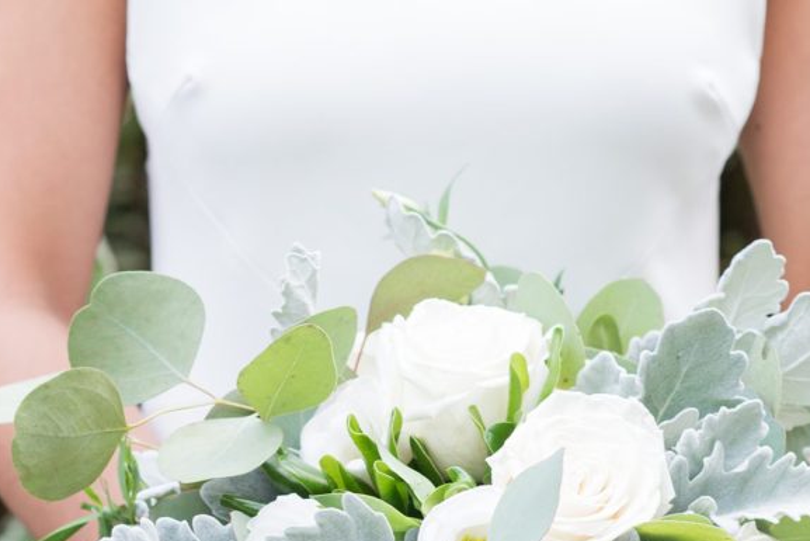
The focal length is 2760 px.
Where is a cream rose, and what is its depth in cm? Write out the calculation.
Position in the image: (438, 377)
Opposite edges: (302, 436), (545, 333)
Apparent size = sqrt((545 - 302)^2 + (436 - 333)^2) = 264 px
Real size ≈ 10.5 cm
Distance from the camera = focal length * real size / apparent size = 2760 * 10.5 / 264 = 109.8 cm
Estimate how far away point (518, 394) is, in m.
1.097
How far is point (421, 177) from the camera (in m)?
1.352
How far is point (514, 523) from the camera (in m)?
1.024
